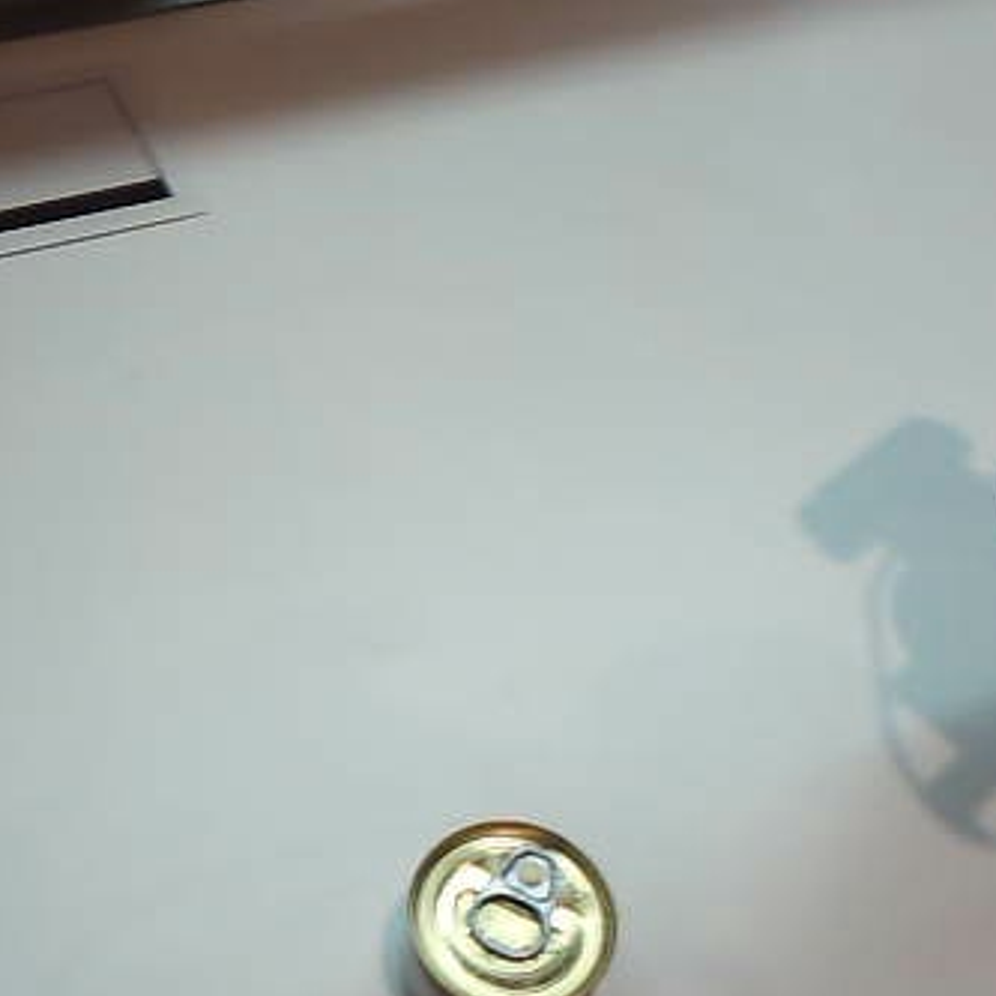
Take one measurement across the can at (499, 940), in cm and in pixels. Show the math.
True size ≈ 5.0 cm
Endpoints: (403, 908), (602, 975)
Size in the image = √((602 − 403)² + (975 − 908)²) = 210 px
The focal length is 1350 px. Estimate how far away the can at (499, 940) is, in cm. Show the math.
Distance = focal length × true size / size in the image = 1350 × 5.0 / 210 = 32.1 cm
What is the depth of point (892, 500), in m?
0.494
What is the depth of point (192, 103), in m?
0.624
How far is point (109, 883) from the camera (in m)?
0.389
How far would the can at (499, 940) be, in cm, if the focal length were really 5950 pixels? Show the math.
Distance = focal length × true size / size in the image = 5950 × 5.0 / 210 = 141.7 cm
